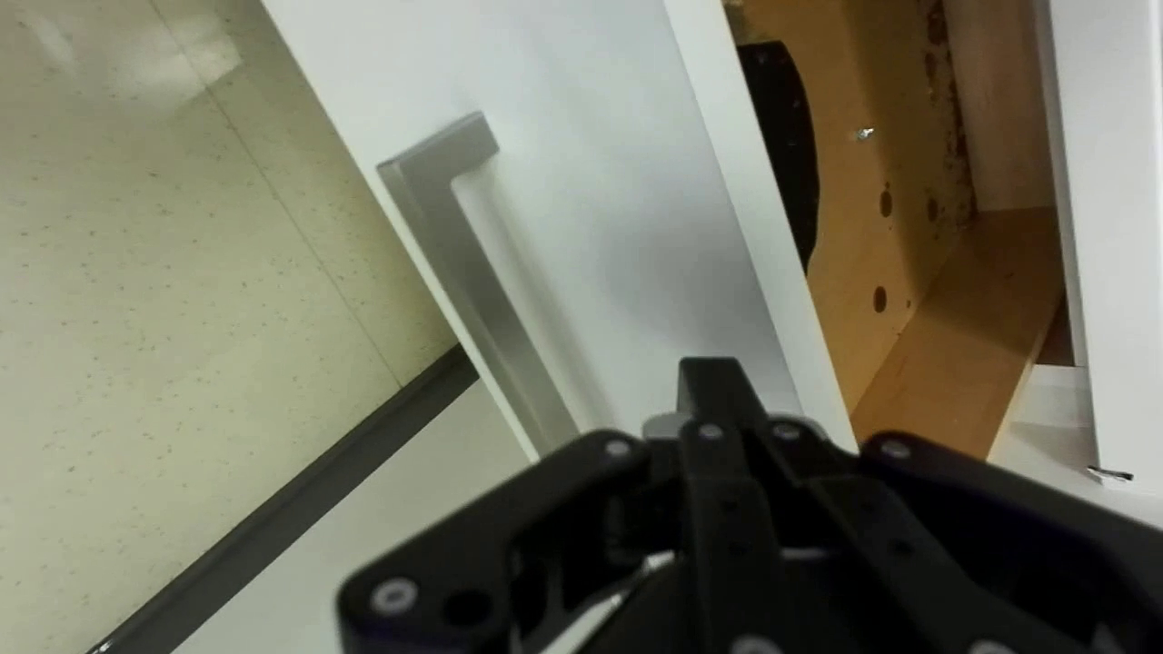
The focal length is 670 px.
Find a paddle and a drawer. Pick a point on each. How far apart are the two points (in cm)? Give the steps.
Paddle: pixel (789, 144), depth ≈ 38.2 cm
Drawer: pixel (762, 210), depth ≈ 16.1 cm
Difference in the image plane ≈ 10.7 cm
Depth difference = 38.2 − 16.1 = 22.1 cm
Straight-line distance = √(difference in the image plane² + depth difference²) = √(10.7² + 22.1²) = 24.6 cm
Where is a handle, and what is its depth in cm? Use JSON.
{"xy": [485, 303], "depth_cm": 20.0}
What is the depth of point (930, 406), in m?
0.458
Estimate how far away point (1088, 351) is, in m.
0.400
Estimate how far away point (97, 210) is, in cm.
74.7
